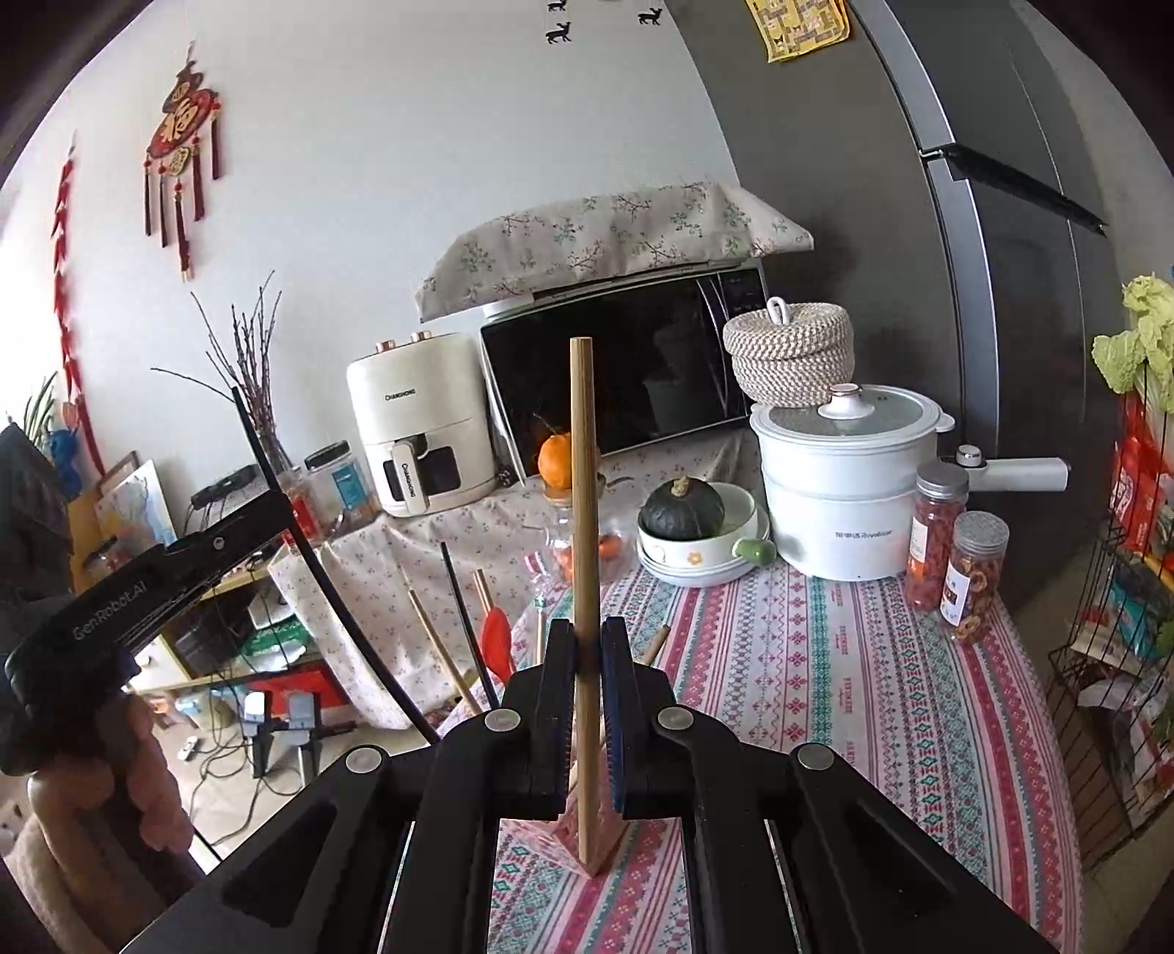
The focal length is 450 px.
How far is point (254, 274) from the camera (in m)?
0.727
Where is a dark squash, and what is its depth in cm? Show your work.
Pixel: (682, 508)
Edge pixels: (646, 502), (724, 517)
Span in the image = sqrt((724 - 646)^2 + (517 - 502)^2) = 79 px
Physical span ≈ 9.8 cm
Depth = focal length * physical span / span in the image = 450 * 9.8 / 79 = 55.8 cm
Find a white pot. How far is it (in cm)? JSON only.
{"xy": [841, 461], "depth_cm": 38.6}
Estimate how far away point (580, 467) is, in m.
0.111
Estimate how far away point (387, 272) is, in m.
0.807
